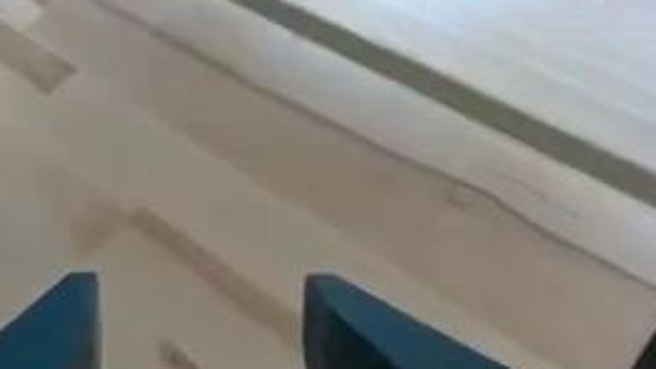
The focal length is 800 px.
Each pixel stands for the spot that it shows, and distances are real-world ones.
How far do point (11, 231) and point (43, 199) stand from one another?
0.076 feet

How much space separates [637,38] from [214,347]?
19.9 centimetres

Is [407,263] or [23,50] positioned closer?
[407,263]

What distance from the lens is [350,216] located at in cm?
38.2

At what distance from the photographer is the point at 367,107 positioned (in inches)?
16.57

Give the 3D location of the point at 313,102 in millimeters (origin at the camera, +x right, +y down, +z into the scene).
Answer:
(-9, -42, 424)

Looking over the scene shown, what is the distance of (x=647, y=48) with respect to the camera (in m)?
0.239

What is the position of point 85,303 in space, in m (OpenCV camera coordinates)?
(-0.028, 0.014, 0.090)

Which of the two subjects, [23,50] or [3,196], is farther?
[23,50]

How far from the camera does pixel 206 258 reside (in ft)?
1.210

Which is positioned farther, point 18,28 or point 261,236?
point 18,28

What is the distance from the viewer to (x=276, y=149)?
40.6 cm

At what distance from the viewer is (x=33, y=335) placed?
7.9 cm

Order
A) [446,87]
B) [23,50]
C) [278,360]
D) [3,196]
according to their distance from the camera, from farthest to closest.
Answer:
[23,50] → [3,196] → [278,360] → [446,87]

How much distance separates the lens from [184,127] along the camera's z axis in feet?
1.361

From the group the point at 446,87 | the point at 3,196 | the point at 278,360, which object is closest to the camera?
the point at 446,87

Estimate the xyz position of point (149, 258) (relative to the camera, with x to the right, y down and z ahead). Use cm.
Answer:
(-8.3, 3.5, 36.9)

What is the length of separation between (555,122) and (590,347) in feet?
0.496

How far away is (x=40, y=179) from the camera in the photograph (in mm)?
395

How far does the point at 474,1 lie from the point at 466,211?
14.8cm

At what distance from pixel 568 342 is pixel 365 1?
0.561 ft

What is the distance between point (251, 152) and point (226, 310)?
0.291ft

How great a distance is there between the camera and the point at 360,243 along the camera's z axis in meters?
0.374
